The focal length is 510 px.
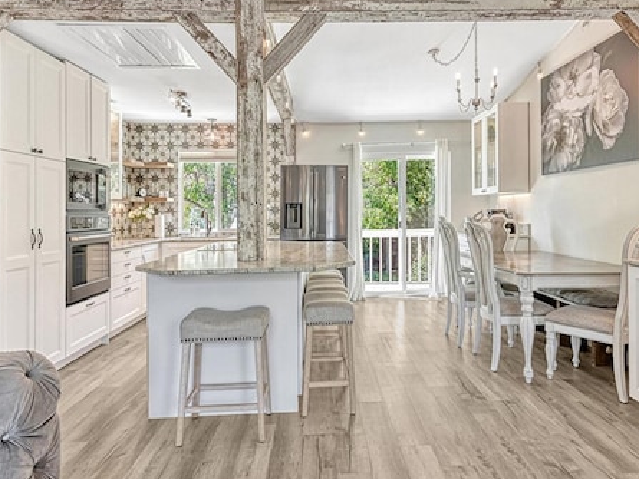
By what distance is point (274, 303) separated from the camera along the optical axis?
9.71 ft

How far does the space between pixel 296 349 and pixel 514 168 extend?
3529 mm

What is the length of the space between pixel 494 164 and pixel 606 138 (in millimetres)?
1705

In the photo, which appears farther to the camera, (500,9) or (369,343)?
(369,343)

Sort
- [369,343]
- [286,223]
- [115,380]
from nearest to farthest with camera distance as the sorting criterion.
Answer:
[115,380], [369,343], [286,223]

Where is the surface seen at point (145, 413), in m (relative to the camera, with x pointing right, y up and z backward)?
(-0.98, -0.98, -2.99)

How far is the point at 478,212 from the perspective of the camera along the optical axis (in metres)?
6.26

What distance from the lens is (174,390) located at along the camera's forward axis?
9.64 feet

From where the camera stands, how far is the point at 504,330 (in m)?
5.04

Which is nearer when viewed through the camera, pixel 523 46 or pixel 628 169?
pixel 628 169

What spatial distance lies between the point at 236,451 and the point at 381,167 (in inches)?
196

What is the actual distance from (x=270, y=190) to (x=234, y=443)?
4.65 metres

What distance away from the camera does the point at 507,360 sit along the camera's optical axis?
3929mm

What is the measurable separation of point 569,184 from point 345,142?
3.08 metres

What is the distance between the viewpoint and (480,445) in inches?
98.8

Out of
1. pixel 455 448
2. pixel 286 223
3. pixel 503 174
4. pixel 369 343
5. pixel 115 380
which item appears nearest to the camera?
pixel 455 448

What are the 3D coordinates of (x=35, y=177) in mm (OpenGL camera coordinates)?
(-1965, 438, -3575)

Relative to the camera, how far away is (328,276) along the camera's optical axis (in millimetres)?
4419

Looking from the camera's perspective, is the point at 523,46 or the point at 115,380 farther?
the point at 523,46

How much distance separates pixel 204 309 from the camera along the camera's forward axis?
2.87m

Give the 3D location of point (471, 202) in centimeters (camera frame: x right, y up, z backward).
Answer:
(204, 50, -678)

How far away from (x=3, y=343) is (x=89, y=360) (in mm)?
881

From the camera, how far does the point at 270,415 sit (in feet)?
9.64
